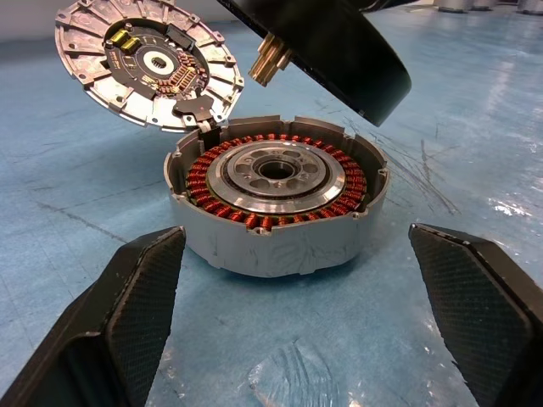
How far is it from the rotor @ (331, 43) over to the motor housing @ (276, 181)? A rough figure will do.
~6 cm
Please tell me the depth of the point at (421, 214) as seen from the camera. A rough figure will do.
~17 cm
Which is nearer to the camera, would you say: the motor housing @ (276, 181) or the point at (361, 94)?
the point at (361, 94)
Which is more close to camera, the rotor @ (331, 43) or the point at (204, 197)?
the rotor @ (331, 43)
Depth reading at the point at (495, 297)? A rough figure will do.
~6 cm
From the camera, how far is the point at (374, 274)? A rough figure will do.
~14 cm
